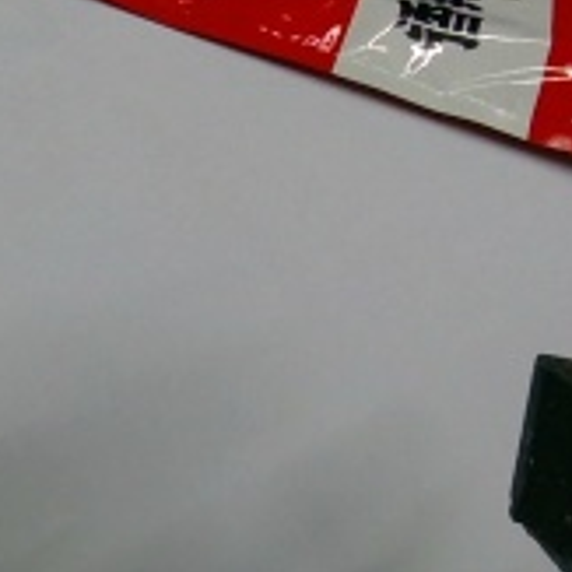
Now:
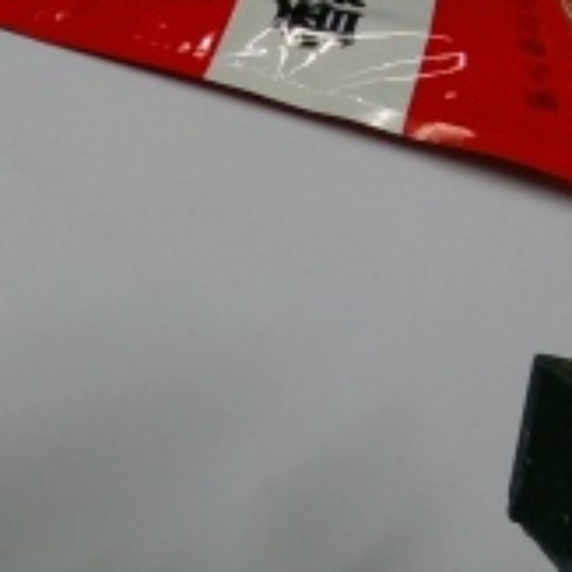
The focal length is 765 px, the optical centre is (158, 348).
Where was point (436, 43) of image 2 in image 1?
[557, 51]
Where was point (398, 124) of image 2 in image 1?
[523, 129]
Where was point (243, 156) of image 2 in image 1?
[369, 149]
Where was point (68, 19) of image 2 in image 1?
[191, 5]
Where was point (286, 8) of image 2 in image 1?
[407, 8]
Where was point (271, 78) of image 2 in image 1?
[396, 77]
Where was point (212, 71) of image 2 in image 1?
[339, 67]
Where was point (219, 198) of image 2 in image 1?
[349, 189]
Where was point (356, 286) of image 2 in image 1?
[489, 283]
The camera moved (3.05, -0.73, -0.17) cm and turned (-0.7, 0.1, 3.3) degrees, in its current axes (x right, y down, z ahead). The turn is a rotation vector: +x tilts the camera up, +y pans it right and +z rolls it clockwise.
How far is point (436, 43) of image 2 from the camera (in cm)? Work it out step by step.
Match in image 1: (557, 51)
Lens distortion: small
Corrected for the turn = (557, 51) rotated by (0.7, -0.1, -3.3) degrees = (539, 18)
Shift in x = 539 - 436 = 103 px
Pixels from centre = 539 - 158 = 381 px
Depth = (focal length × move right - pixels from centre × move ahead) / shift = (765 × 3.05 - 381 × (-0.17)) / 103 = (2333.25 - (-64.77)) / 103 = 2398.02 / 103 = 23.3 cm
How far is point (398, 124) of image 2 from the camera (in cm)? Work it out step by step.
Match in image 1: (523, 129)
Lens distortion: small
Corrected for the turn = (523, 129) rotated by (0.7, -0.1, -3.3) degrees = (509, 98)
Shift in x = 509 - 398 = 111 px
Pixels from centre = 509 - 158 = 351 px
Depth = (focal length × move right - pixels from centre × move ahead) / shift = (765 × 3.05 - 351 × (-0.17)) / 111 = (2333.25 - (-59.67)) / 111 = 2392.92 / 111 = 21.6 cm
